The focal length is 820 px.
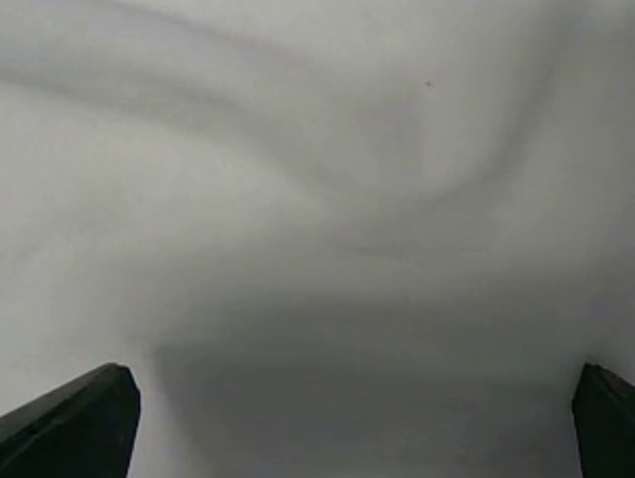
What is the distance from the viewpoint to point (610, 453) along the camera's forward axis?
0.403 feet

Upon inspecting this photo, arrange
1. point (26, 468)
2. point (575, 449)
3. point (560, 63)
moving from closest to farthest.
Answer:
point (26, 468), point (560, 63), point (575, 449)

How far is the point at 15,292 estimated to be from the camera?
16.3 centimetres

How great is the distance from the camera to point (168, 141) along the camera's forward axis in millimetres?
145

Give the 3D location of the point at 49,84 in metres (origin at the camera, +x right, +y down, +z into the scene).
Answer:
(-0.046, -0.026, 0.147)

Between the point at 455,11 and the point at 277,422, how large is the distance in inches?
3.25

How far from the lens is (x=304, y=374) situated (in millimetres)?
154

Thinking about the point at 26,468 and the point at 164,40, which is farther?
the point at 164,40

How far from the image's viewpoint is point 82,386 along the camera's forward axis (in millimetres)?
132

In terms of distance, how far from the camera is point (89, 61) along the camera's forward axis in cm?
14.4

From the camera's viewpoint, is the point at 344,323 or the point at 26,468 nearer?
the point at 26,468

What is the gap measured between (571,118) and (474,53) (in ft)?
0.060

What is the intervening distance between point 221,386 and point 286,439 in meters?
0.016

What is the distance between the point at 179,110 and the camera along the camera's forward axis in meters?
0.143

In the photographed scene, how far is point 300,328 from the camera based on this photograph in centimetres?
15.1

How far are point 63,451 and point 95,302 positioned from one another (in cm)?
4.5

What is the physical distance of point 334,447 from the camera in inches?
6.23

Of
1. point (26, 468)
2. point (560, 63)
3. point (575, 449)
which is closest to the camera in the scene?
point (26, 468)

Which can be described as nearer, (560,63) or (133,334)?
(560,63)

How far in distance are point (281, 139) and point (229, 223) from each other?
18 millimetres

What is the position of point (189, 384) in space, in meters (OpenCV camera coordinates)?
(-0.025, 0.028, 0.161)

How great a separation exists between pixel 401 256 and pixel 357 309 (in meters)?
0.013

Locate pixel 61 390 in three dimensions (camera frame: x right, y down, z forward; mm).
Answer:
(-39, 24, 130)
